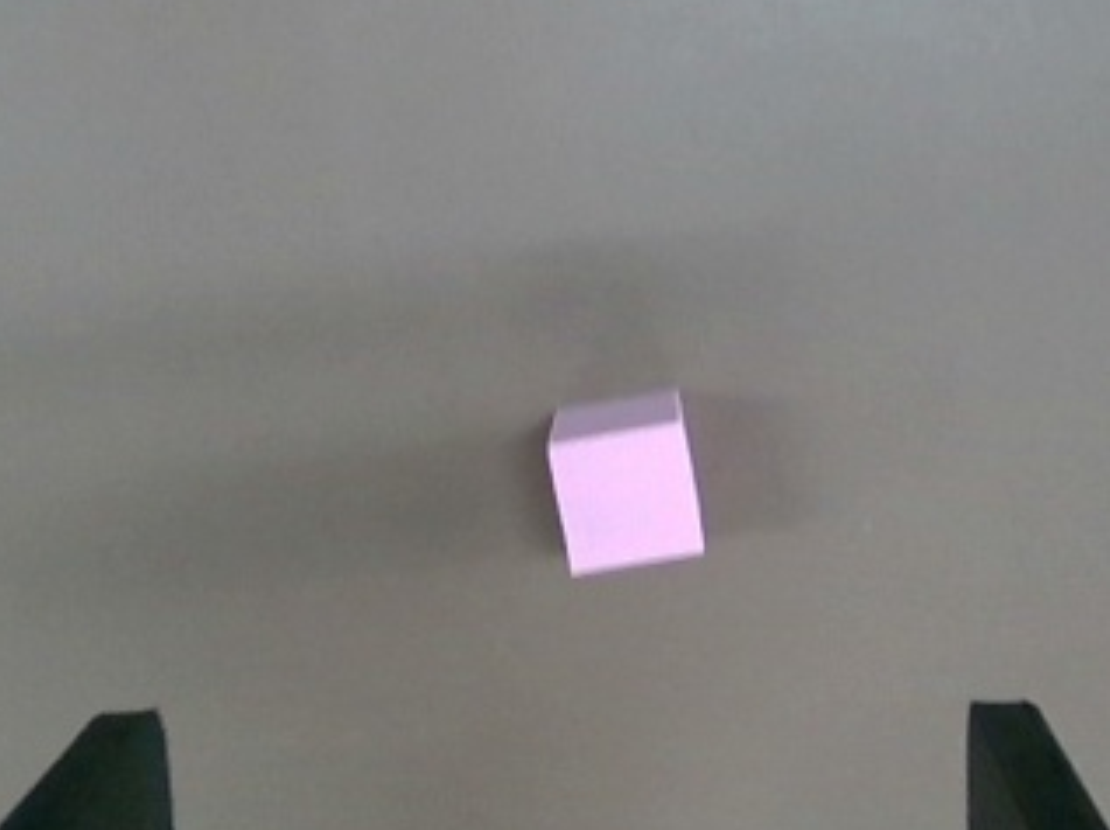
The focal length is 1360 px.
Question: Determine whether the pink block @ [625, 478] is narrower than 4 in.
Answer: Yes

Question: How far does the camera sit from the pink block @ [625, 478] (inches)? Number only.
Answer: 23.3

